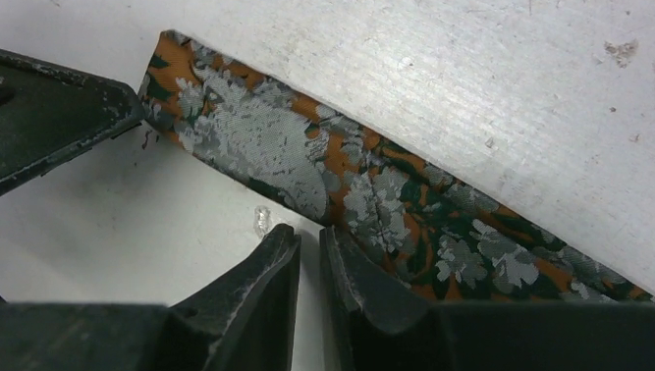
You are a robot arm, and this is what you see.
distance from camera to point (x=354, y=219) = 0.145 m
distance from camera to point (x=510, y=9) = 0.135 m
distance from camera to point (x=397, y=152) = 0.144 m
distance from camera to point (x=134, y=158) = 0.178 m
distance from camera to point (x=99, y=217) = 0.183 m
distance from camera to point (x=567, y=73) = 0.131 m
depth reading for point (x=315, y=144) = 0.151 m
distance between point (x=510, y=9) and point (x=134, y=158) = 0.153 m
